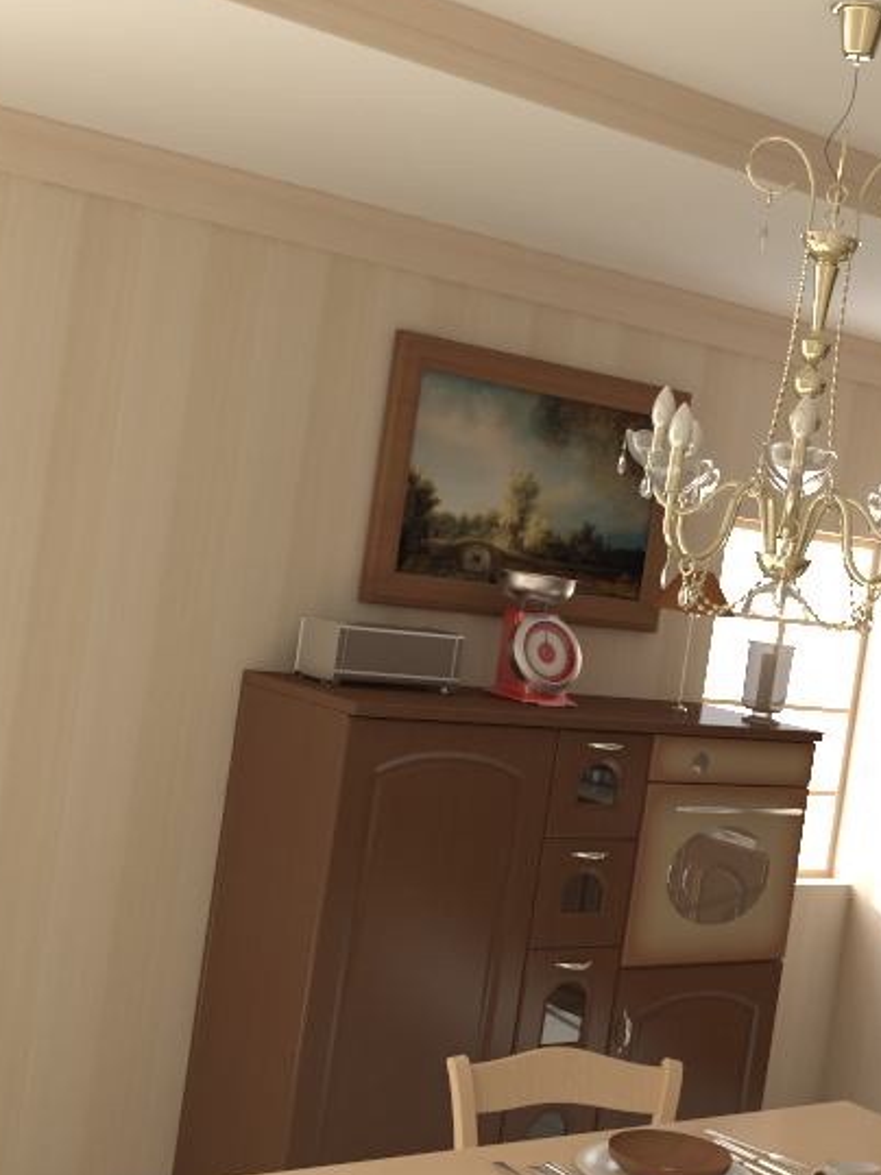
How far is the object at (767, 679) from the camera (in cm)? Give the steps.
Endpoints: (771, 641), (761, 719)
Actual size ≈ 21.3 cm
Apparent size = √((771 − 761)² + (719 − 641)²) = 79 px
Focal length ≈ 1930 px
Depth = focal length × actual size / apparent size = 1930 × 21.3 / 79 = 520.4 cm
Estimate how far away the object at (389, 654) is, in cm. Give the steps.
Endpoints: (297, 646), (460, 665)
Actual size ≈ 40.1 cm
Apparent size = √((460 − 297)² + (665 − 646)²) = 164 px
Depth = focal length × actual size / apparent size = 1930 × 40.1 / 164 = 471.9 cm
